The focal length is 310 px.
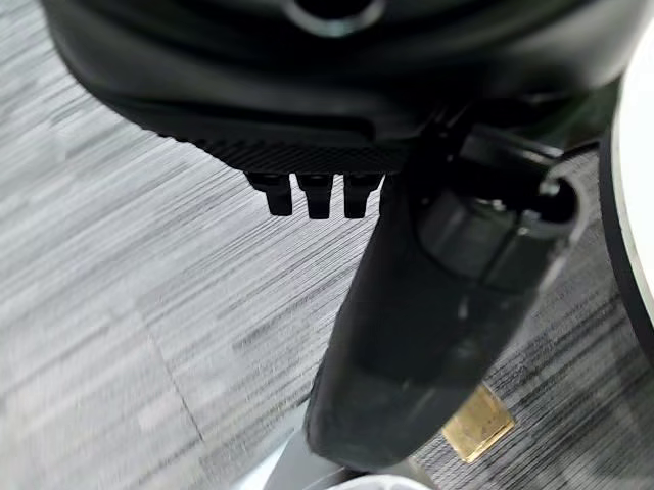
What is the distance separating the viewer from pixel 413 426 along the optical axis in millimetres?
80

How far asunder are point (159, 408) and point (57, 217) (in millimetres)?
505

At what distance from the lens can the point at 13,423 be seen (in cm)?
58.3

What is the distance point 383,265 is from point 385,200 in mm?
16

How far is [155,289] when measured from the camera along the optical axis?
646 mm

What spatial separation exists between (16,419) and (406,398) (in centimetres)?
86.6

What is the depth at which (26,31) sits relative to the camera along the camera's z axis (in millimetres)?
925

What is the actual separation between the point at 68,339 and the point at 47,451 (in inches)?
8.04

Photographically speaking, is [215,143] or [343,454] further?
[343,454]

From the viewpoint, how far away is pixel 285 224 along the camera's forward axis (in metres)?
0.677

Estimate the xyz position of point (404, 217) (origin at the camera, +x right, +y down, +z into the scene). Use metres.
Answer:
(0.012, -0.008, 0.061)

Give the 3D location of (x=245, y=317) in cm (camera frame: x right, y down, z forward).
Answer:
(-19.2, 12.0, 62.0)

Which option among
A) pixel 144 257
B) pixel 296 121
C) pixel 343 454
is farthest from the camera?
pixel 144 257

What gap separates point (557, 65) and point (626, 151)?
1.034ft

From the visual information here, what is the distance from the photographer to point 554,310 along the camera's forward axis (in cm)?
60.5

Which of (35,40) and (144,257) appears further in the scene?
(35,40)

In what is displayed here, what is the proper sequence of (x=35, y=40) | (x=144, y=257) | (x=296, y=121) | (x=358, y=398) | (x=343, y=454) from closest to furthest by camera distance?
(x=296, y=121) < (x=358, y=398) < (x=343, y=454) < (x=144, y=257) < (x=35, y=40)

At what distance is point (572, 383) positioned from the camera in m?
0.566

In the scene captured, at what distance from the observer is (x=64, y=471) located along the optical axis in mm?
558

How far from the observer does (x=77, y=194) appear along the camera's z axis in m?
0.731

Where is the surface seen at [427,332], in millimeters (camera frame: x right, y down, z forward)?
(17, 15, 61)

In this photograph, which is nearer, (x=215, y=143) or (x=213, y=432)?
(x=215, y=143)

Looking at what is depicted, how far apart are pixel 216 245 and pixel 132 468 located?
1.417ft
